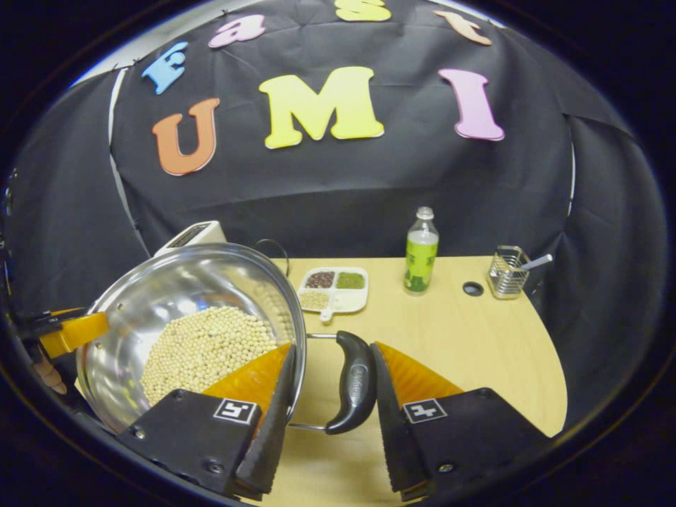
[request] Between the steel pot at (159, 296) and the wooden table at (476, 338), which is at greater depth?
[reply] the wooden table
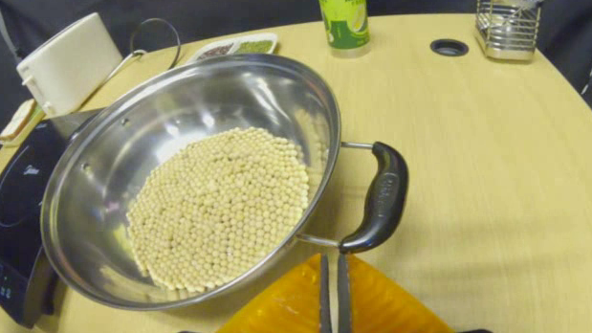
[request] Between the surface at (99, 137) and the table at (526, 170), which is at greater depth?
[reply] the surface at (99, 137)
